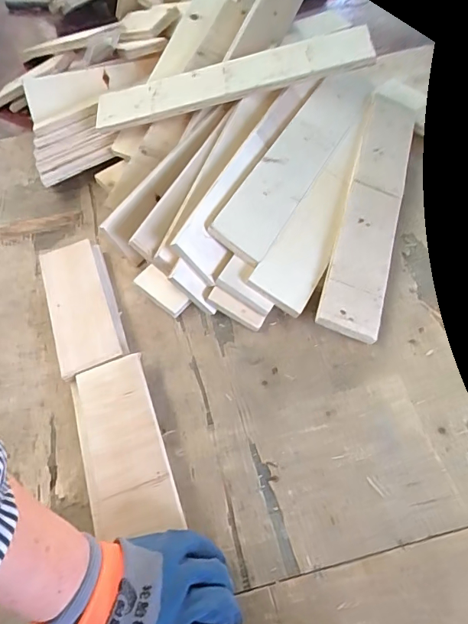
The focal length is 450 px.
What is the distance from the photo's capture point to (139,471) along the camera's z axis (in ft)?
1.400

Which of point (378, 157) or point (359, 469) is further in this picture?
point (378, 157)

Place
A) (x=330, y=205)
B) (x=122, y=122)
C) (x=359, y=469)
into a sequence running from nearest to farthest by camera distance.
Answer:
(x=359, y=469), (x=330, y=205), (x=122, y=122)

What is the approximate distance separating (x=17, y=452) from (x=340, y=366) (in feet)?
1.193

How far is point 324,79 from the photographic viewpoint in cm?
63.1

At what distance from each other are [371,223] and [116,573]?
0.455 meters

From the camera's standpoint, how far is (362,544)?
0.400 metres

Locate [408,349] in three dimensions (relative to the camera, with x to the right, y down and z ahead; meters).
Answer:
(0.192, 0.042, 0.498)

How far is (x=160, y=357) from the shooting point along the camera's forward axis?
1.750ft

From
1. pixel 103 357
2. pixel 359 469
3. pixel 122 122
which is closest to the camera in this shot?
pixel 359 469

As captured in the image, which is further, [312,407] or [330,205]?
[330,205]

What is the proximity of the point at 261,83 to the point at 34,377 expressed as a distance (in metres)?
0.473

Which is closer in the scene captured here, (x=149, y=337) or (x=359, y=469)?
(x=359, y=469)

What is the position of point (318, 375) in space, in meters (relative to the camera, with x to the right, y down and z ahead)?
(0.093, 0.070, 0.496)

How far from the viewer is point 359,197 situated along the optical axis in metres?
0.572

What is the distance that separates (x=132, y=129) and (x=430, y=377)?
0.523 meters

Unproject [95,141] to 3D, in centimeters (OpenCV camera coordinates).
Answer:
(-21.0, -25.9, 68.5)

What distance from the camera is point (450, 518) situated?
0.402 metres

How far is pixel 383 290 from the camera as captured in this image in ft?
1.711

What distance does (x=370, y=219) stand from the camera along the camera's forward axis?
21.99 inches

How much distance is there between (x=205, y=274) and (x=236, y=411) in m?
0.158

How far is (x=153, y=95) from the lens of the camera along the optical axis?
2.083 feet

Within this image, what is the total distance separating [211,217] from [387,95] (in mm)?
360
